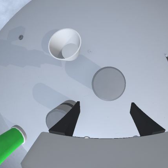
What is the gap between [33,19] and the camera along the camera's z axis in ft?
1.081

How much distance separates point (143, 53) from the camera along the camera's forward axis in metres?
0.290

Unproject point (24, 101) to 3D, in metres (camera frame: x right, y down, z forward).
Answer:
(-0.237, 0.070, 0.337)

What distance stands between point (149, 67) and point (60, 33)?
1.024ft

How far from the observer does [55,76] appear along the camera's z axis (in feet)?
1.054

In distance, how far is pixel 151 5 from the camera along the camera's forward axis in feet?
0.903

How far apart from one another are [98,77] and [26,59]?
30.2 cm

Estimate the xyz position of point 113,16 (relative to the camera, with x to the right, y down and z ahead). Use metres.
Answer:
(0.102, -0.255, 0.297)

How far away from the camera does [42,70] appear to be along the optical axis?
0.326 meters

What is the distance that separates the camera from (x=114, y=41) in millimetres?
300

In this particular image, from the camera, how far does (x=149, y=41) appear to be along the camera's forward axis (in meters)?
0.285

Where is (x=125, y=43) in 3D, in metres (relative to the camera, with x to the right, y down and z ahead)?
(0.139, -0.139, 0.296)

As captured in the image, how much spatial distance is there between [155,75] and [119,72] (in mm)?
205

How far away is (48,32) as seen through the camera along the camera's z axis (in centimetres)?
32.2

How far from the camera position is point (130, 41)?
29.4 centimetres

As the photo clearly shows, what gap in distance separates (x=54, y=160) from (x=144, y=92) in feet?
1.110

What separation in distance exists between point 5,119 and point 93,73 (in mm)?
470

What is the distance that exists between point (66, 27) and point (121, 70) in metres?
0.250
